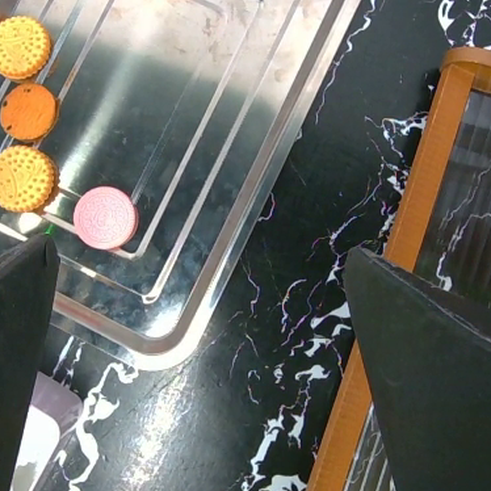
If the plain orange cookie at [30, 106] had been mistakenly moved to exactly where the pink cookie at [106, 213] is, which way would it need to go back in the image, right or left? Left
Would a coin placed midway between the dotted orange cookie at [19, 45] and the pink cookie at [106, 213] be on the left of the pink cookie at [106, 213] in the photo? Yes
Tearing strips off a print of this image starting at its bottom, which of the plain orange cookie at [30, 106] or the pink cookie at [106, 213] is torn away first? The pink cookie
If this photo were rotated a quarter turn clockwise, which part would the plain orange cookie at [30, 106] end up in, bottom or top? Top
